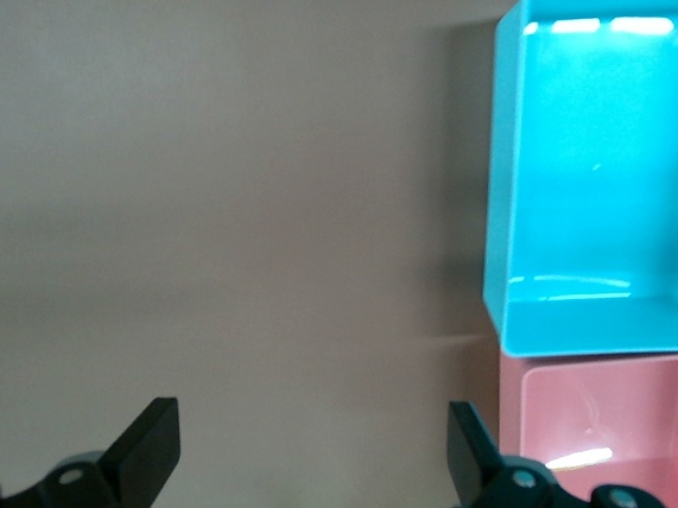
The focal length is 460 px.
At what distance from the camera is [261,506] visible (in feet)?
1.976

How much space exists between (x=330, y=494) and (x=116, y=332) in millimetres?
334

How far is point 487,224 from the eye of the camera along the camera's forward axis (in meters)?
0.486

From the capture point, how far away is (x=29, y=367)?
0.545 m

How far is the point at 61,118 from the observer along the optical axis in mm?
459

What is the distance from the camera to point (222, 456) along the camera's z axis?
1.902 ft

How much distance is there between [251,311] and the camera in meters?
0.519

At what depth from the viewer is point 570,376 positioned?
0.542 metres

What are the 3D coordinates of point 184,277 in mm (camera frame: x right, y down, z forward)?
(-169, 25, 508)

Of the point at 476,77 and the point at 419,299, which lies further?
the point at 419,299

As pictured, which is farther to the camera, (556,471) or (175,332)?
(556,471)

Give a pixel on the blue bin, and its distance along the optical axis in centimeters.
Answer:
(506, 171), 40.2 centimeters

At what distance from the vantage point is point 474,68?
0.438 metres

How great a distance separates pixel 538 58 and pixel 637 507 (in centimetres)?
44.0

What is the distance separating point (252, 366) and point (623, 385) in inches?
17.51

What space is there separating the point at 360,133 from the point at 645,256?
341 millimetres

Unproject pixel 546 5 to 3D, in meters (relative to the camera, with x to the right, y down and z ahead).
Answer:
(0.180, -0.216, 0.387)

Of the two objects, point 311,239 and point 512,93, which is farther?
point 311,239
